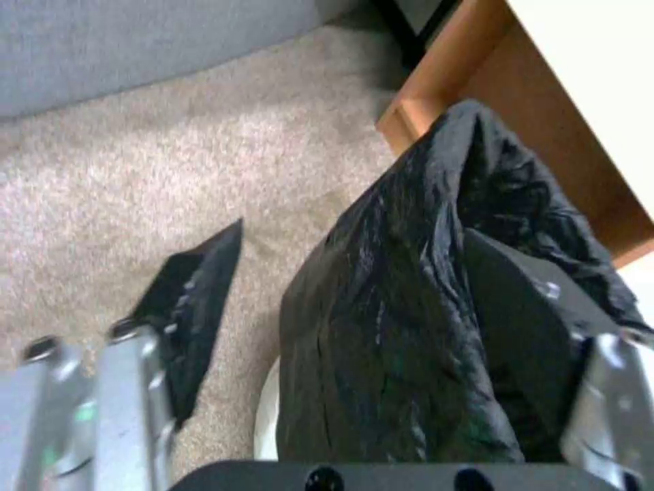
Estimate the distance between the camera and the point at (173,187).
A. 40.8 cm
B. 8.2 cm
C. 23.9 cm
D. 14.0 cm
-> A.
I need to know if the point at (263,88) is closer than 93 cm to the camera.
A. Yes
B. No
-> A.
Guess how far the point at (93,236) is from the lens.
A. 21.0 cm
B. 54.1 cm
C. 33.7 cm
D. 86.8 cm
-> C.
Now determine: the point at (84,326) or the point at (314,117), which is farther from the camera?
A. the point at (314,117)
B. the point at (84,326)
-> A.
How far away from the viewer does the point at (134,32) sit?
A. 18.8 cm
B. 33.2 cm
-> B.
